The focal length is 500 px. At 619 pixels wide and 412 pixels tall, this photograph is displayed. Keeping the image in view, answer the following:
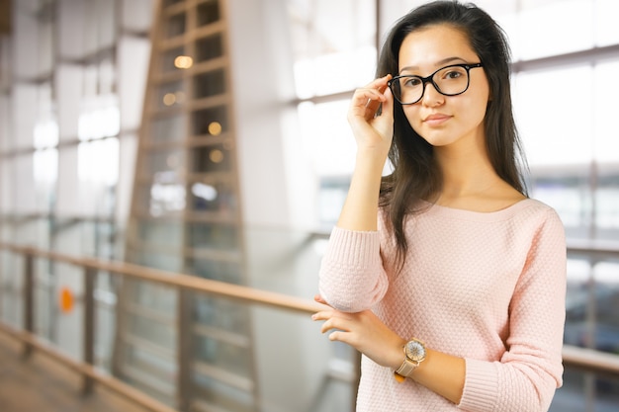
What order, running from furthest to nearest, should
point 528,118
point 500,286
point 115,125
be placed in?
point 115,125, point 528,118, point 500,286

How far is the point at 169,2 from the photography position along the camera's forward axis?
440 cm

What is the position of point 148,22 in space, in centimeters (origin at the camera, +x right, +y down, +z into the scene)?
(-166, -190, 512)

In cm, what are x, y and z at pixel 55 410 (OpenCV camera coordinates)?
(-155, 125, 303)

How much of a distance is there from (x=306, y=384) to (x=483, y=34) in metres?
3.18

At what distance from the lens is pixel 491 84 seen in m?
0.82

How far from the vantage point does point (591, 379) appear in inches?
94.1

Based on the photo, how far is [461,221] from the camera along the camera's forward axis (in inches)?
32.8

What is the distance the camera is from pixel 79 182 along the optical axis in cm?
621

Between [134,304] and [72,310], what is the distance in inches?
28.7

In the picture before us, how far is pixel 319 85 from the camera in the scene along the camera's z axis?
11.7 feet

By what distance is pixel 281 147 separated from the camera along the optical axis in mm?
3857

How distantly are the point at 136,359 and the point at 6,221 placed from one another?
12.3ft

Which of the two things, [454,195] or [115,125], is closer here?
[454,195]

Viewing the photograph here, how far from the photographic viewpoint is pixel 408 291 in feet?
2.75

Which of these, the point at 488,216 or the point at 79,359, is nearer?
the point at 488,216

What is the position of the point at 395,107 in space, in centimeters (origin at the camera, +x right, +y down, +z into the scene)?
(16, -18, 91)

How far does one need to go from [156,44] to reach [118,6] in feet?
4.31

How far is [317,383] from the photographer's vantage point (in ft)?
11.2

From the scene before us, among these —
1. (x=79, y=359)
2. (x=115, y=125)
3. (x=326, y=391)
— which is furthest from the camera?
(x=115, y=125)

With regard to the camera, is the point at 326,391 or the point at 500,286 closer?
the point at 500,286

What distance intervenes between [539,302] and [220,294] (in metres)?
1.52

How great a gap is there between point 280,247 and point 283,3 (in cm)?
186
